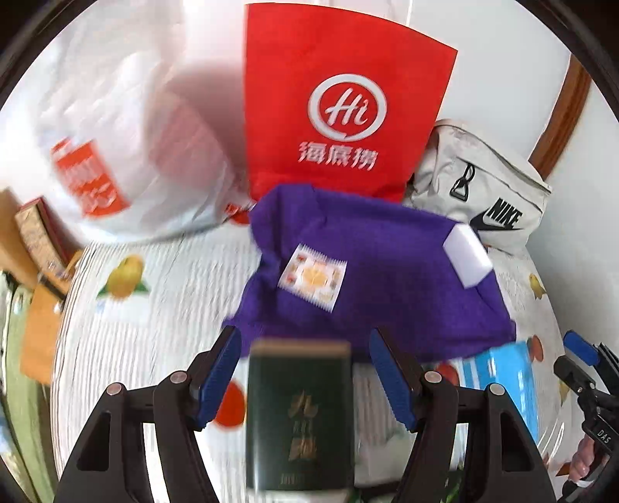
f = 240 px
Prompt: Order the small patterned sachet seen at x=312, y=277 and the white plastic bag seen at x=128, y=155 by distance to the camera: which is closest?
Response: The white plastic bag

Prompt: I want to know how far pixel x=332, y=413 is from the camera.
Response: 145mm

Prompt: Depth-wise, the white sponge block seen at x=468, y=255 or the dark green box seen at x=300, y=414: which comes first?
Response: The dark green box

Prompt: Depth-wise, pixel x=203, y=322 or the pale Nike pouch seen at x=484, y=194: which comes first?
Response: Pixel x=203, y=322

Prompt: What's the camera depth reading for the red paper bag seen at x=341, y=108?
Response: 214mm

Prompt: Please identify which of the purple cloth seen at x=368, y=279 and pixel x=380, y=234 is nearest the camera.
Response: The purple cloth seen at x=368, y=279

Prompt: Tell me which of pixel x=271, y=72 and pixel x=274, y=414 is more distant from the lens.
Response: Pixel x=271, y=72

